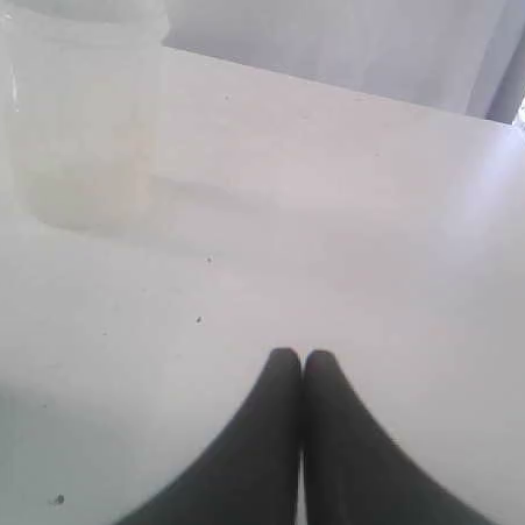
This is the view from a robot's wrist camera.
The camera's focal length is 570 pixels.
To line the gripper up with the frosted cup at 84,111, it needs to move 12 centimetres to the left.
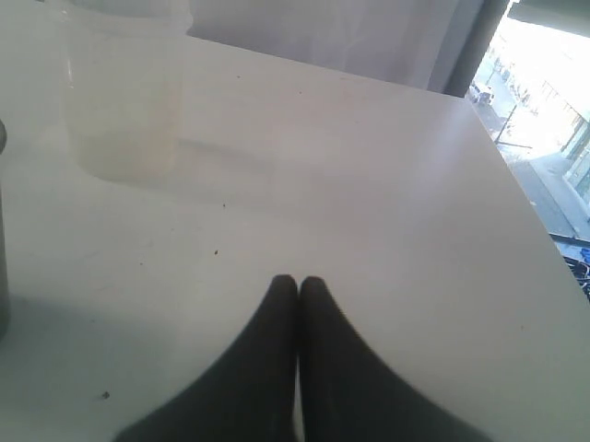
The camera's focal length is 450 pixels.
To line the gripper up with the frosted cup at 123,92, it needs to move 12 centimetres to the left.
